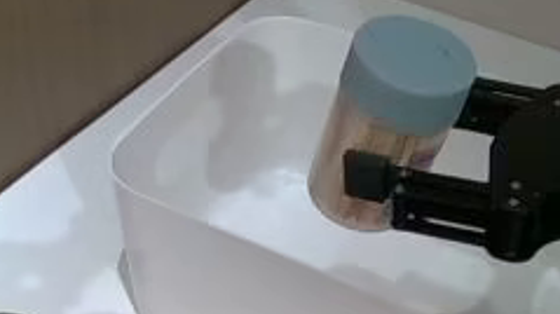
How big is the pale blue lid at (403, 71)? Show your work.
Physical size ≈ 4.7 cm
Endpoints: (349, 49), (466, 98)
Apparent size = sqrt((466 - 349)^2 + (98 - 49)^2) = 127 px
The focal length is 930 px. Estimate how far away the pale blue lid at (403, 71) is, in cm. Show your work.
Distance from the camera = focal length * physical size / apparent size = 930 * 4.7 / 127 = 34.4 cm
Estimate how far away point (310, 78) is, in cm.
60.4
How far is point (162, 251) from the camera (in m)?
0.47
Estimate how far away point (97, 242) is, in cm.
60.3
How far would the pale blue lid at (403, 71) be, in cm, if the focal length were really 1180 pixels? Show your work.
Distance from the camera = focal length * physical size / apparent size = 1180 * 4.7 / 127 = 43.7 cm
